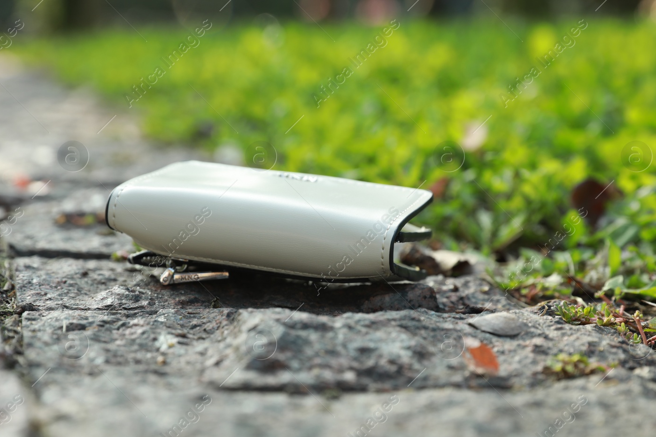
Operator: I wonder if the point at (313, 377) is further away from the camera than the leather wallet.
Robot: no
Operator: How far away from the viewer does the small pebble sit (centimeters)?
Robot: 32.2 cm
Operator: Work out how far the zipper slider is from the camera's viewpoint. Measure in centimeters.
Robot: 35.3 cm
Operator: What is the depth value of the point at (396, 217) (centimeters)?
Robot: 33.4 cm
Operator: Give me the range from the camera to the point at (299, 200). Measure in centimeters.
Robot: 33.9 cm
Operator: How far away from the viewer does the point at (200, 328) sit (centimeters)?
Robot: 32.2 cm
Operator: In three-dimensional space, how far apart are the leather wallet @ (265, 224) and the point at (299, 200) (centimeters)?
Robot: 1.4 cm
